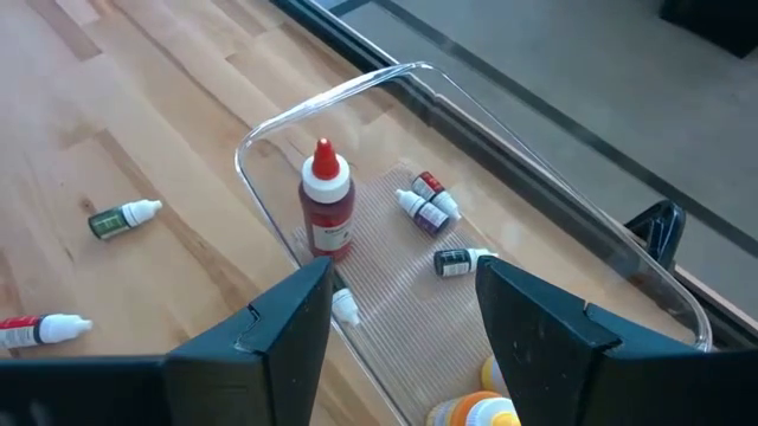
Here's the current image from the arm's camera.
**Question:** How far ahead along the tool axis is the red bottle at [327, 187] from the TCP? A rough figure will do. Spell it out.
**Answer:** one hundred thirteen millimetres

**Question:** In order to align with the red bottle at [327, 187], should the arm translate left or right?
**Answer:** left

